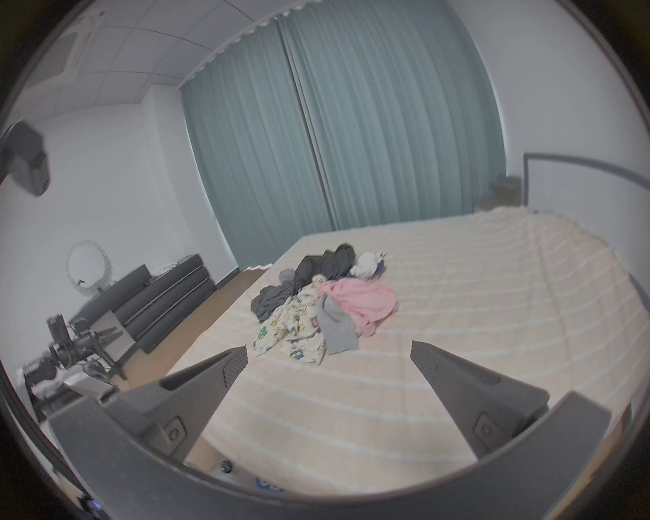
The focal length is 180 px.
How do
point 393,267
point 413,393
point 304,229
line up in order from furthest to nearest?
point 304,229 > point 393,267 > point 413,393

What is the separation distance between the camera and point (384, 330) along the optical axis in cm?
47.6

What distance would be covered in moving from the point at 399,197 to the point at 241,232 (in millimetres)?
1892

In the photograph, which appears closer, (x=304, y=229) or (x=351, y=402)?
(x=351, y=402)

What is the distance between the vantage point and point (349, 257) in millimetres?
659

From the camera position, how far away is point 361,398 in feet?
1.052

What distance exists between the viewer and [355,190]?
1.526 meters

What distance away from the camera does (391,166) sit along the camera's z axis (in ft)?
4.411

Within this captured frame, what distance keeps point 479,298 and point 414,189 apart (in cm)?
122.5

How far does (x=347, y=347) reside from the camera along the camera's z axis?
45.9 centimetres

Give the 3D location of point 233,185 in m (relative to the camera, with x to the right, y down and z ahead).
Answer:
(-1.089, -0.885, 1.838)

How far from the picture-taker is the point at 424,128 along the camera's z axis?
1.109m

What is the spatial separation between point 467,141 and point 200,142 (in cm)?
290.2

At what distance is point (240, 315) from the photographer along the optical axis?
739 mm

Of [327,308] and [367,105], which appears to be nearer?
[327,308]

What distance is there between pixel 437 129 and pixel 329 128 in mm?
925

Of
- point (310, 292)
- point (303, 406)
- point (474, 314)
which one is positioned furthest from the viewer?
point (310, 292)

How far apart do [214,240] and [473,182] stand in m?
3.020

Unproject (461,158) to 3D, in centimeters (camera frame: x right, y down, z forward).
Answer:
(118.8, -88.5, 114.6)

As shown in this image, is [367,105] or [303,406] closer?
[303,406]

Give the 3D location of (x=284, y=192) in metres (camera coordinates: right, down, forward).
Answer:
(-0.422, -0.698, 1.729)

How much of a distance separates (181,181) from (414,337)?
2605 mm

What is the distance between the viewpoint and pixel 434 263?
70.1 cm
